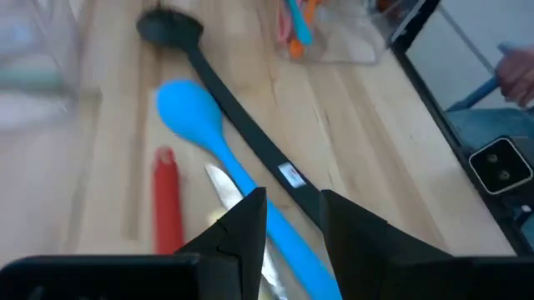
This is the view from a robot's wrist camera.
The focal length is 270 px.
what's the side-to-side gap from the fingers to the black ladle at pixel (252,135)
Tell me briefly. 0.027 meters left or so.
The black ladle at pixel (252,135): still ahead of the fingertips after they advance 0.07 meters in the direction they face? yep
